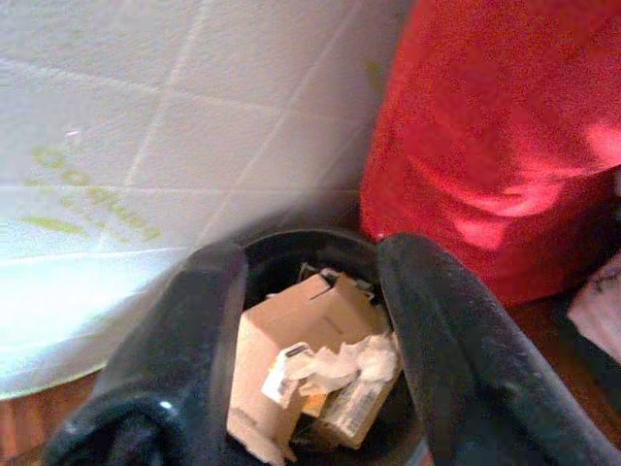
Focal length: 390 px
(1) Order the spot at (20,413) and the spot at (91,32) by distance to the camera: which is closest?
Solution: spot at (91,32)
(2) Is the camera more than 0.57 m away from the spot at (333,38)? Write 1 for yes and 0 for no.
Solution: 0
(3) Depth estimate for the spot at (354,382), please. [m] Leave out the unit.
Solution: 0.453
(4) So how far away from us is the spot at (437,58) in this picture in m? Leave out the unit.
Solution: 0.198
